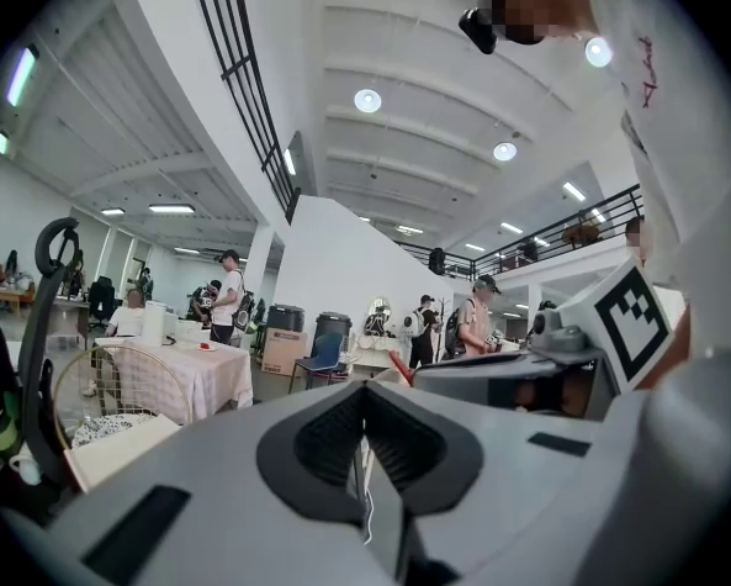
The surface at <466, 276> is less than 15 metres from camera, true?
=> Yep.
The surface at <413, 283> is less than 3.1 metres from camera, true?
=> Nope.
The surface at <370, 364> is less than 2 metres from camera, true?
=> Nope.
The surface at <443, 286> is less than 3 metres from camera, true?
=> Nope.
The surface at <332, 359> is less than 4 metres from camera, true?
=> Yep.
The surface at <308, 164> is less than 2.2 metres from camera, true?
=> Nope.
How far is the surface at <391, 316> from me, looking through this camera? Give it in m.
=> 3.87 metres.
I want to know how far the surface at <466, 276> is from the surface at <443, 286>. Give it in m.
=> 2.73 metres.
